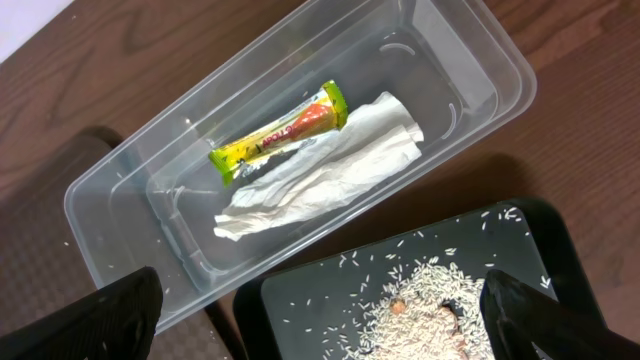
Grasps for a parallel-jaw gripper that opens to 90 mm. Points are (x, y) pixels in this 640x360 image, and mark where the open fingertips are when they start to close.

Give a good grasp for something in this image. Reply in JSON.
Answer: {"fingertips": [[537, 262], [582, 243]]}

